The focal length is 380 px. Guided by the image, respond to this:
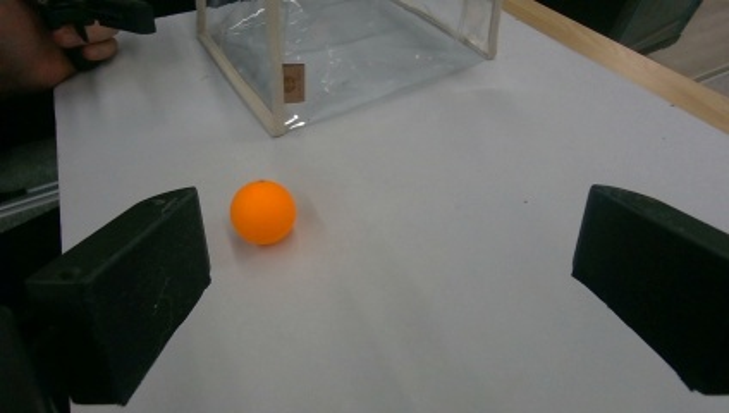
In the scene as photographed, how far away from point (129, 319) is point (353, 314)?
0.529 feet

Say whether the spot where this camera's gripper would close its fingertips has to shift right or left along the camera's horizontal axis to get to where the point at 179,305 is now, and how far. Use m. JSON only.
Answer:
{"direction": "left", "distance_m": 0.046}

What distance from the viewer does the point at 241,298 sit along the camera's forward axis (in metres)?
0.22

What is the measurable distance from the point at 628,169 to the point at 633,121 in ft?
0.22

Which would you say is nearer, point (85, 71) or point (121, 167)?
point (121, 167)

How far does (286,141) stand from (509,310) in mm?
208

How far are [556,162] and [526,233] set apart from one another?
0.08m

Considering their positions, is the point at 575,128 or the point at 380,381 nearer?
the point at 380,381

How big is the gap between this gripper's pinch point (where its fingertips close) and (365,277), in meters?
0.12

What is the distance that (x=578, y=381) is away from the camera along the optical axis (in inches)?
7.49

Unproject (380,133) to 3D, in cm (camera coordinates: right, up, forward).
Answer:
(1.4, 6.1, 31.4)

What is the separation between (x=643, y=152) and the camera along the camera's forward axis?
0.985 ft

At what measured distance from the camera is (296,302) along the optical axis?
218mm

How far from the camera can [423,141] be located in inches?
12.09

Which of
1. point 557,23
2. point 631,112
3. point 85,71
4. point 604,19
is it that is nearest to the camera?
point 631,112

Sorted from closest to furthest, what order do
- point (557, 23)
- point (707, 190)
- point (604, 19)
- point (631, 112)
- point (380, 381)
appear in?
1. point (380, 381)
2. point (707, 190)
3. point (631, 112)
4. point (557, 23)
5. point (604, 19)

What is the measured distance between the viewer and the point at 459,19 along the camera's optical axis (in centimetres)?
43.4

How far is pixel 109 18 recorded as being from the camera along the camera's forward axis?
0.957ft

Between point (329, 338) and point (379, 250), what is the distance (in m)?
0.06

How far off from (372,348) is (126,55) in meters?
0.40

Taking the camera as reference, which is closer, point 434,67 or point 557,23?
point 434,67

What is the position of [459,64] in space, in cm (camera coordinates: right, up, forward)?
(9.8, 14.5, 38.1)

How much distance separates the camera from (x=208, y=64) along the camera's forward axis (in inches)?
15.17

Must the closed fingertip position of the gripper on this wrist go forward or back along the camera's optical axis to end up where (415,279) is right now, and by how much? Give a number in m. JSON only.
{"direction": "forward", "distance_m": 0.115}

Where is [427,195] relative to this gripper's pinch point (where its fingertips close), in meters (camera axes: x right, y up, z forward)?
(0.037, 0.014, 0.158)

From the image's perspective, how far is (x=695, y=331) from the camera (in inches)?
2.50

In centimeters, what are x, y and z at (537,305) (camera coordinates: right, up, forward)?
(10.1, -5.8, 21.6)
